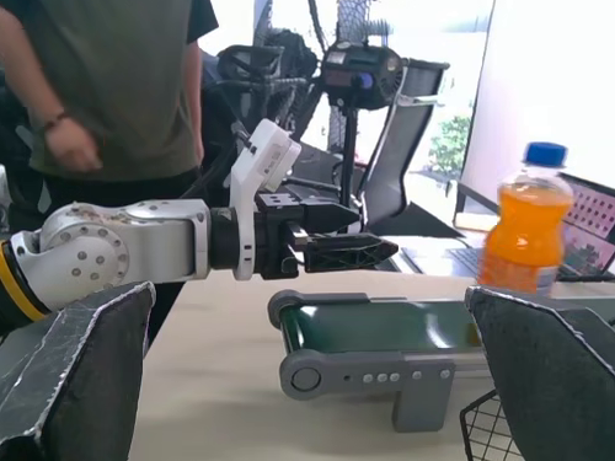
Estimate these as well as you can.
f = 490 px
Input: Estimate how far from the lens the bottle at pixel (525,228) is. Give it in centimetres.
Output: Approximately 41.9 cm.
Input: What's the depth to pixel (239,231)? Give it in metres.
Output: The depth is 0.337 m.
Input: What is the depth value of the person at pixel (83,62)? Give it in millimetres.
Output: It's roughly 894 mm from the lens.
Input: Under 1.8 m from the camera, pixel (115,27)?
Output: Yes
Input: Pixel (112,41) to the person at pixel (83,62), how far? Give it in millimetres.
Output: The distance is about 68 mm.
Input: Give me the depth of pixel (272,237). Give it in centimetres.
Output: Maybe 34.6 cm.
